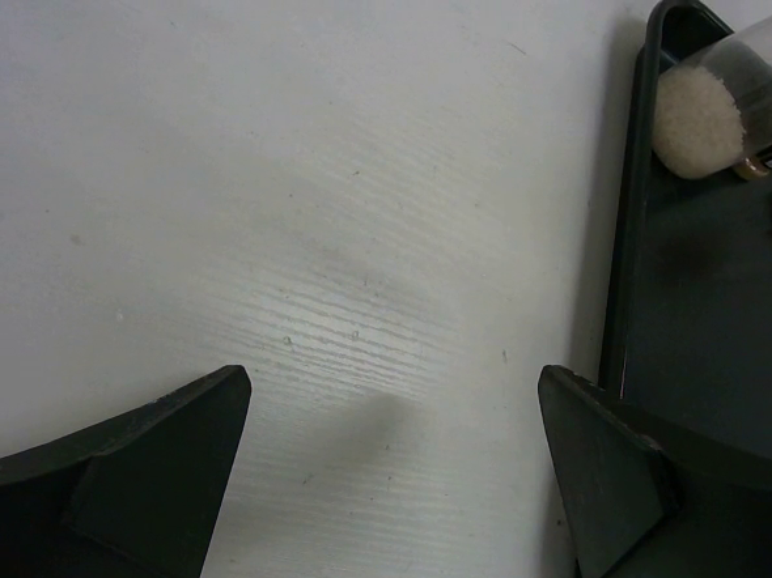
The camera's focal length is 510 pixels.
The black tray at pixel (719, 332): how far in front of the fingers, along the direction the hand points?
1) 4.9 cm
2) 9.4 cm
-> 2
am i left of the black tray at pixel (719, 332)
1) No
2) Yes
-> 2
